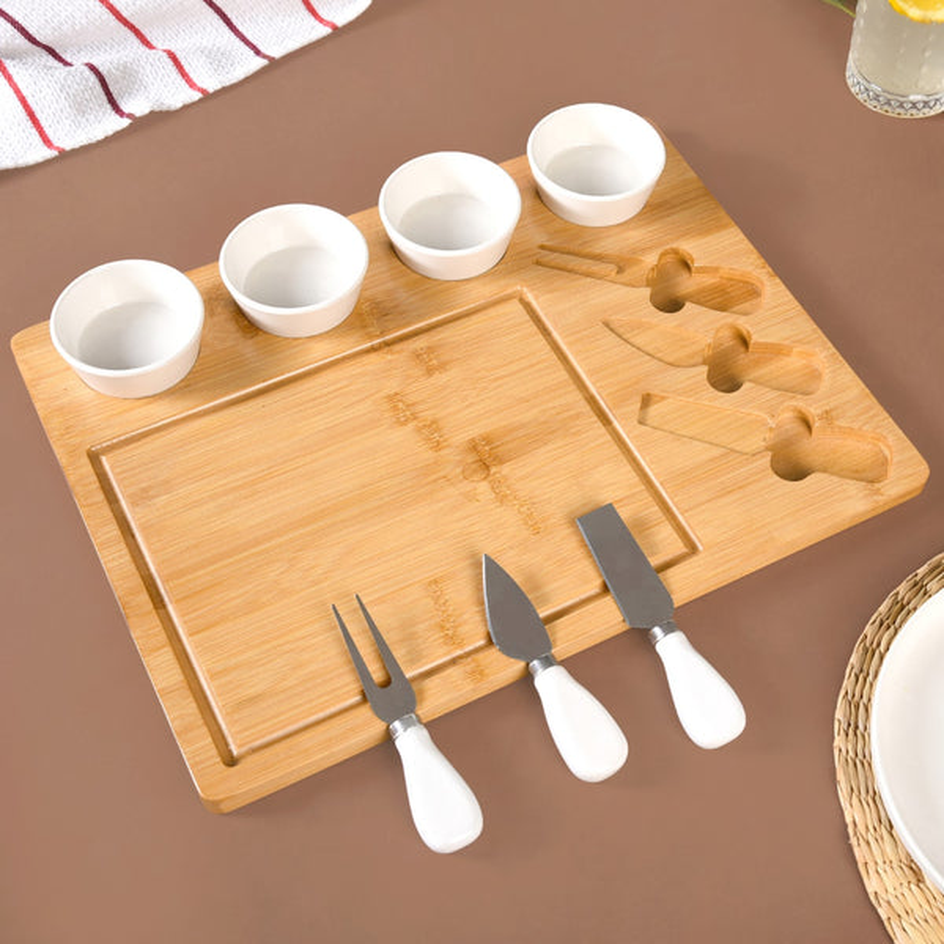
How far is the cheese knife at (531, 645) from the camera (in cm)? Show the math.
Opposite edges: (481, 560), (620, 770)
Physical size across the line of sight: about 14.8 cm
Size in pixels = sqrt((620 - 481)^2 + (770 - 560)^2) = 252 px
Focal length: about 1070 px
Distance from the camera = focal length * physical size / size in pixels = 1070 * 14.8 / 252 = 62.8 cm
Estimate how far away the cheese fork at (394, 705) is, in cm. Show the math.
Opposite edges: (359, 597), (460, 850)
Physical size across the line of sight: about 15.4 cm
Size in pixels = sqrt((460 - 359)^2 + (850 - 597)^2) = 272 px
Distance from the camera = focal length * physical size / size in pixels = 1070 * 15.4 / 272 = 60.6 cm
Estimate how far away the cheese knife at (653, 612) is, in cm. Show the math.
Opposite edges: (600, 506), (729, 743)
Physical size across the line of sight: about 16.7 cm
Size in pixels = sqrt((729 - 600)^2 + (743 - 506)^2) = 270 px
Distance from the camera = focal length * physical size / size in pixels = 1070 * 16.7 / 270 = 66.2 cm
